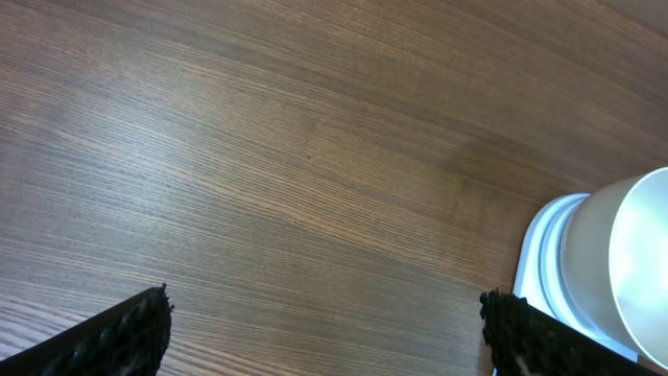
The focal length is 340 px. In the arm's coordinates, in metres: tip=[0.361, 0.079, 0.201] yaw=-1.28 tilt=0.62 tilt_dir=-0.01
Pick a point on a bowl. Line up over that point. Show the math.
Bowl: pixel (626, 262)
Where the gripper would land: (285, 256)
Error right in the image ≈ 0.343 m
Error up in the image ≈ -0.008 m
Image right, in the arm's axes = (cos(yaw), sin(yaw)) = (cos(-1.28), sin(-1.28)) = (0.287, -0.958)
Image up, in the arm's axes = (-sin(yaw), cos(yaw)) = (0.958, 0.287)
Move = error right × image right + error up × image up = 0.343 × (0.287, -0.958) + (-0.008) × (0.958, 0.287) = (0.091, -0.331) m
Target = tip + move = (0.361, 0.079) + (0.091, -0.331) = (0.452, -0.252) m
Distance to move = √(0.091² + (-0.331)²) = 0.343 m
Lined up already (within 0.02 m)? 0.343 ≥ 0.02, so no
